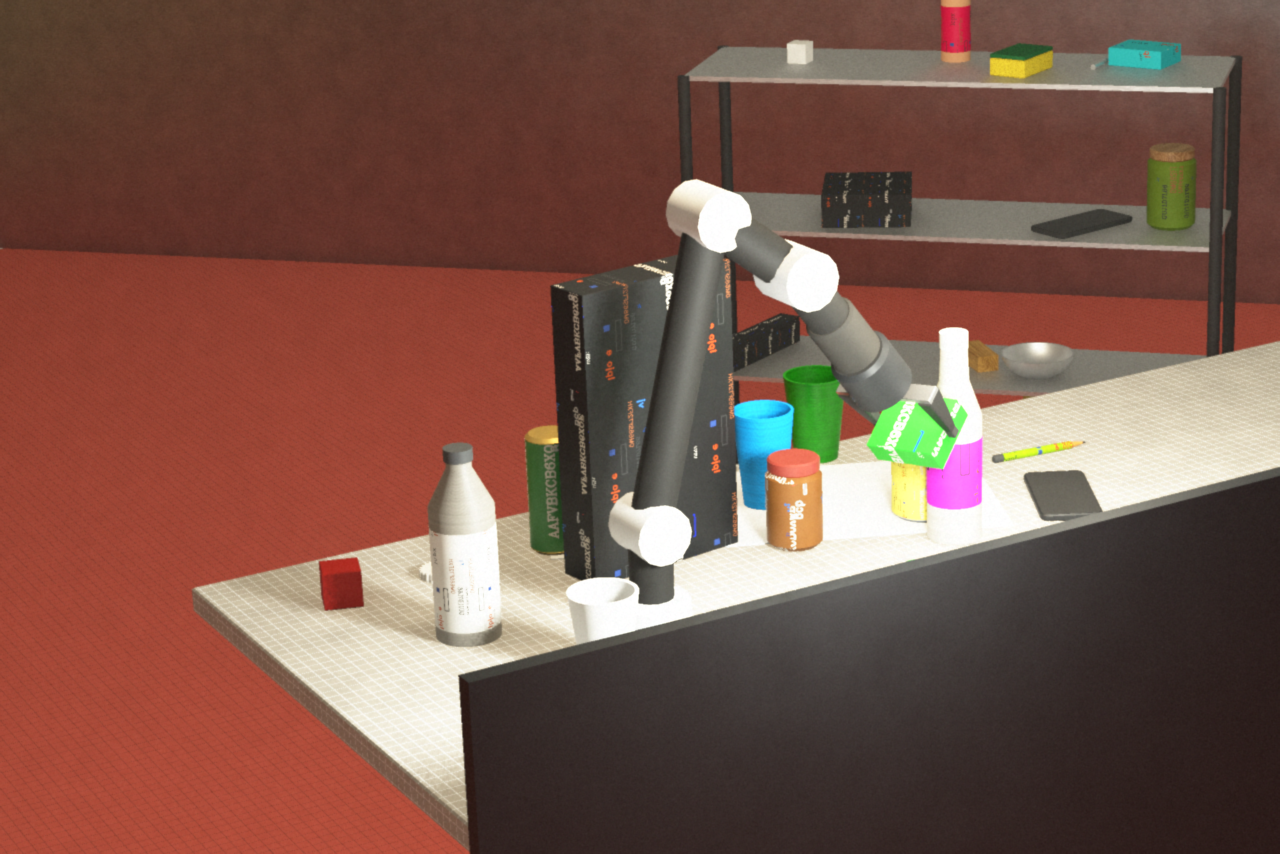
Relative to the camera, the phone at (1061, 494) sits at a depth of three hundred twenty centimetres.
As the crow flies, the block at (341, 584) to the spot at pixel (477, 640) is nineteen centimetres.
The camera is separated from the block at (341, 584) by two hundred ninety-seven centimetres.
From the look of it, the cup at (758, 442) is three hundred seventeen centimetres from the camera.
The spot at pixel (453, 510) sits two hundred eighty-three centimetres from the camera.
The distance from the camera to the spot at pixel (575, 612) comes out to two hundred seventy-seven centimetres.
